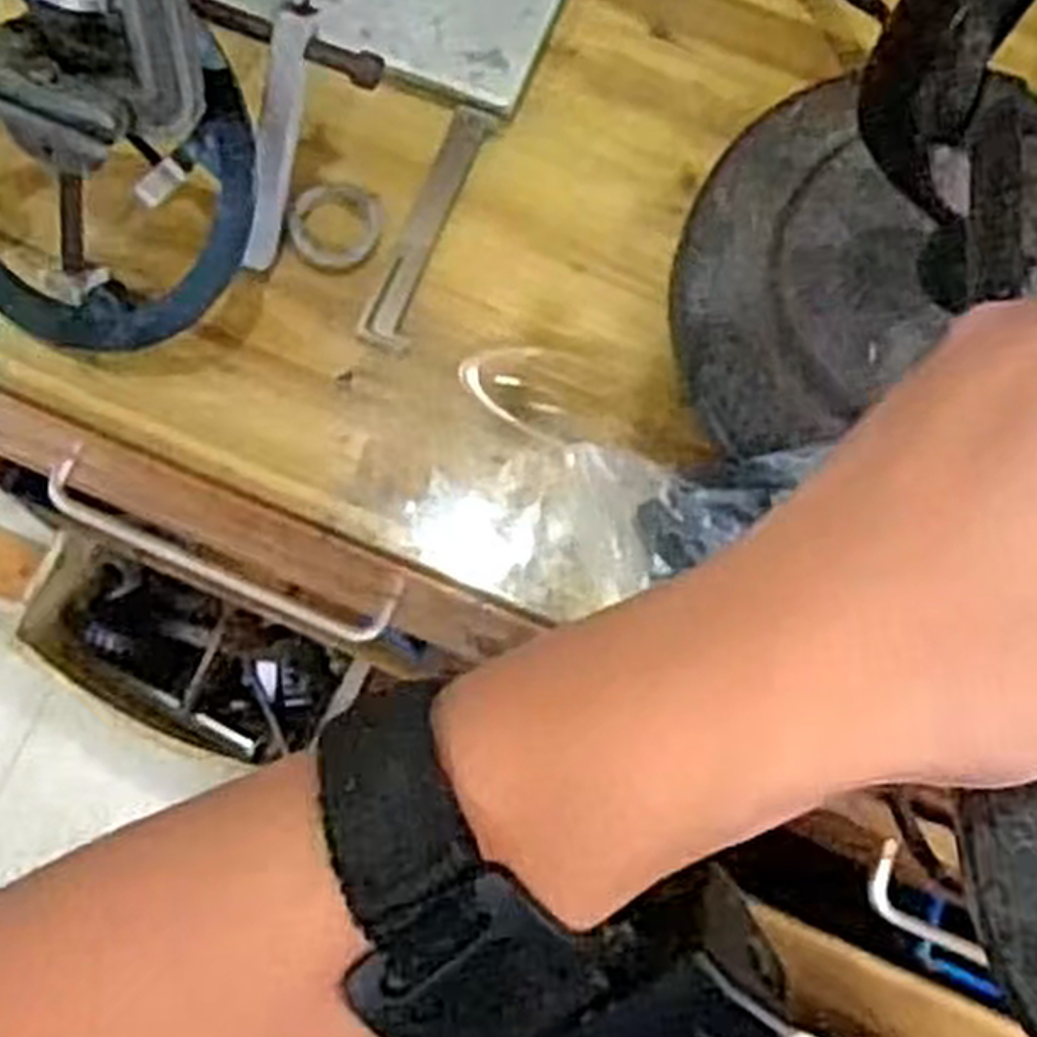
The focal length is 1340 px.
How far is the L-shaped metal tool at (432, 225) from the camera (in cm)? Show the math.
Edges: (479, 110), (373, 346)
Actual span parallel to the image plane ~ 12.8 cm
Apparent span = sqrt((479 - 373)**2 + (346 - 110)**2) = 259 px
Depth = focal length * actual span / apparent span = 1340 * 12.8 / 259 = 66.2 cm
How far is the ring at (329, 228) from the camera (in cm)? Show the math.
Edges: (285, 228), (384, 228)
Actual span parallel to the image plane ~ 4.8 cm
Apparent span = 384 - 285 = 99 px
Depth = focal length * actual span / apparent span = 1340 * 4.8 / 99 = 65.0 cm
